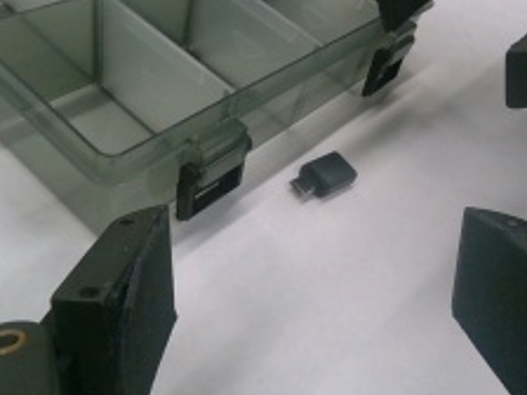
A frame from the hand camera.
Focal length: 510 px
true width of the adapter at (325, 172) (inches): 0.6
